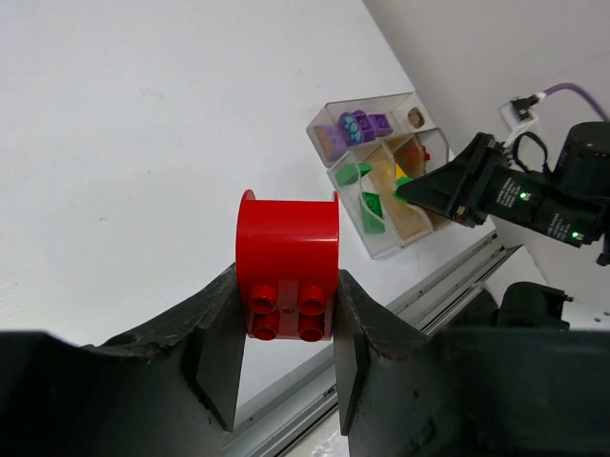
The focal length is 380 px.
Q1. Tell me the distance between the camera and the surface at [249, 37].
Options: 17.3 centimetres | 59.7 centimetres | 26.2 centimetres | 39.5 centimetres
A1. 59.7 centimetres

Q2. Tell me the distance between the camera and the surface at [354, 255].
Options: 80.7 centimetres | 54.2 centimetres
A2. 54.2 centimetres

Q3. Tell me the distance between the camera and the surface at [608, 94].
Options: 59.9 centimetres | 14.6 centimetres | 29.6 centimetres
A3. 59.9 centimetres

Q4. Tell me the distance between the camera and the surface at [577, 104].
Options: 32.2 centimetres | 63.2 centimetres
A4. 63.2 centimetres

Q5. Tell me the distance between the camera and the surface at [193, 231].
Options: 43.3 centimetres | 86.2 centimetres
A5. 43.3 centimetres

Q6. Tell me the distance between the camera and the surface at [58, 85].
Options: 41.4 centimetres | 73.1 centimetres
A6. 41.4 centimetres

